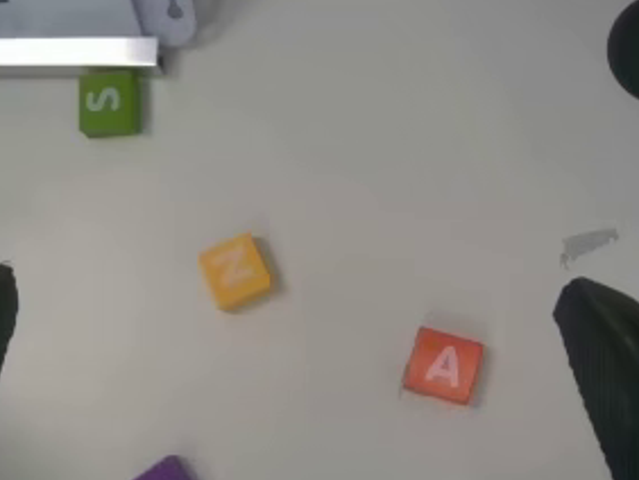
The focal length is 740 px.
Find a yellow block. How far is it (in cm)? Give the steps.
Pixel: (236, 272)
Endpoints: (221, 242), (248, 300)
Span in pixels = √((248 − 221)² + (300 − 242)²) = 64 px
Physical span ≈ 3.2 cm
Depth = focal length × physical span ÷ span in pixels = 740 × 3.2 ÷ 64 = 37.0 cm
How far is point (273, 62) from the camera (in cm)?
38.5
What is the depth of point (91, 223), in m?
0.394
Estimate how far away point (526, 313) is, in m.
0.350
